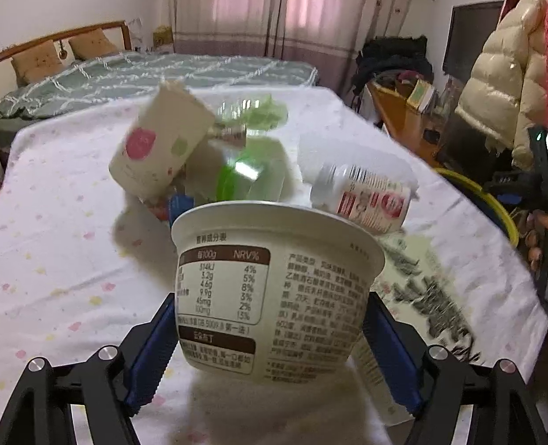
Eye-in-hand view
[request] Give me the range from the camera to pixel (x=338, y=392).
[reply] It's about 13.0 centimeters away.
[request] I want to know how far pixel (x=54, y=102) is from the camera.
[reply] Approximately 106.0 centimeters.
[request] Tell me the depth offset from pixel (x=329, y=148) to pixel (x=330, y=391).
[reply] I'd say -23.2 centimeters.
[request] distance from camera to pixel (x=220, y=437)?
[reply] The depth is 10.4 centimeters.
